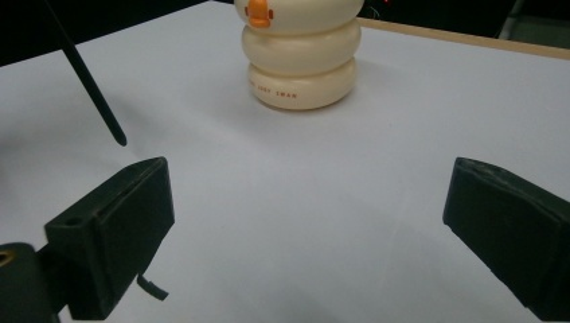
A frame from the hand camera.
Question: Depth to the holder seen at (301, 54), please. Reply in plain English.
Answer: It's about 0.22 m away.

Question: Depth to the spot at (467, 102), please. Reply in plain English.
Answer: It's about 0.25 m away.

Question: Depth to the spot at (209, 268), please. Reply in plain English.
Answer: It's about 0.15 m away.

